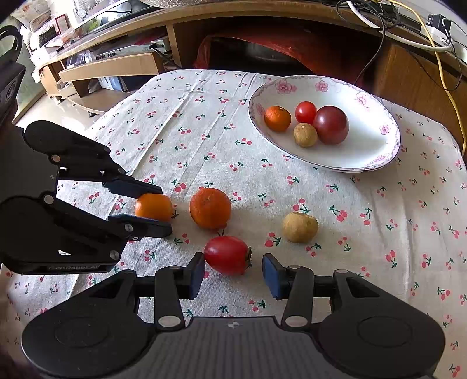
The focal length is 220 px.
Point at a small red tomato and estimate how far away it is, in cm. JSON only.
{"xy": [227, 254], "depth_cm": 13.7}
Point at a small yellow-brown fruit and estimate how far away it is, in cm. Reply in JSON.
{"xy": [299, 226], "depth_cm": 15.5}
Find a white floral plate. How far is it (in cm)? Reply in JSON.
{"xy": [372, 144], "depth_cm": 20.2}
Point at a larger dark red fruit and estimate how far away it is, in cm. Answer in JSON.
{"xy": [331, 123], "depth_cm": 18.9}
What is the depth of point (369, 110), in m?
0.217
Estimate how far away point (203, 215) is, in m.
0.165
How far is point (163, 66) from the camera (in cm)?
35.5
